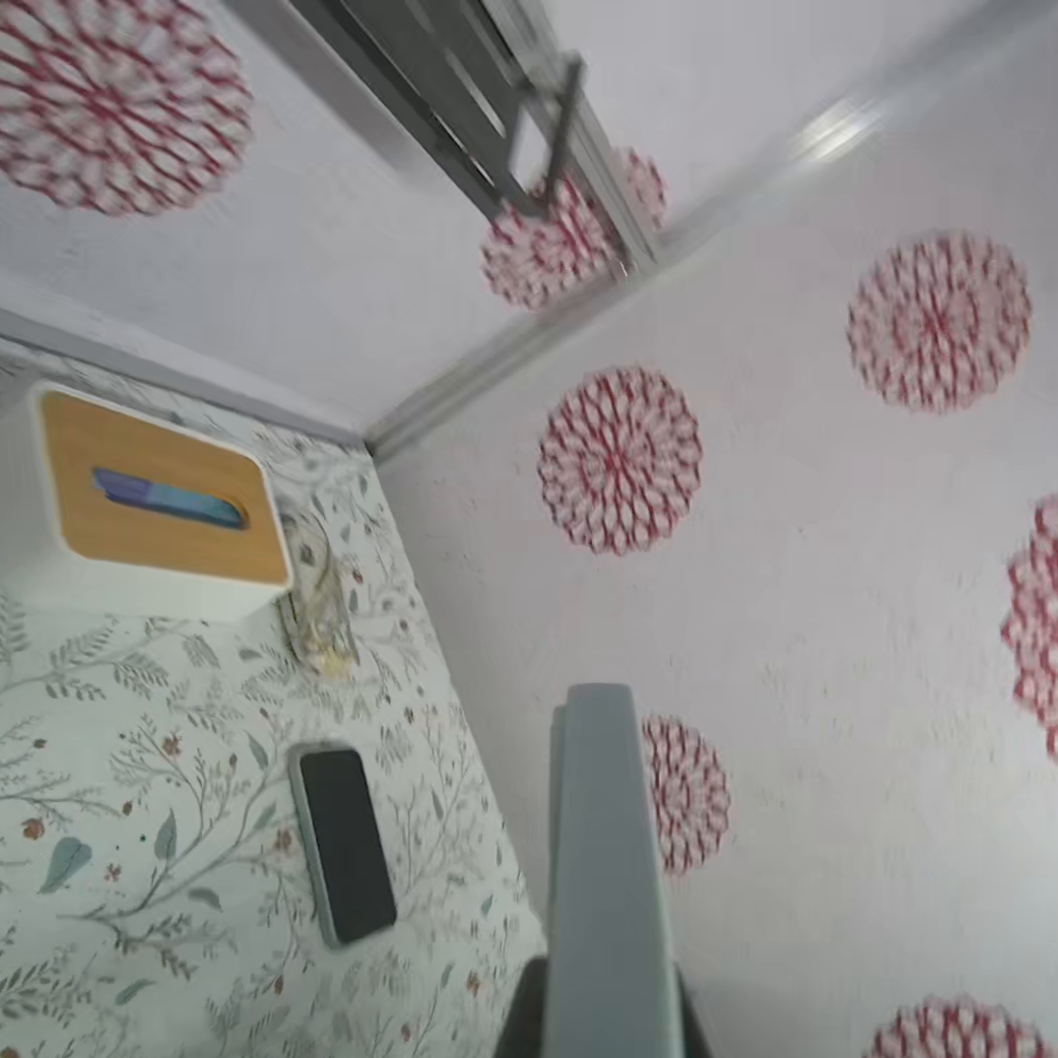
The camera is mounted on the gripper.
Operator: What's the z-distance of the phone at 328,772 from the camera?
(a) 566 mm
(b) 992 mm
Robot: a
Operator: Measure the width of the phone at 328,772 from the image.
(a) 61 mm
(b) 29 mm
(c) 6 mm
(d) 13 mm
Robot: a
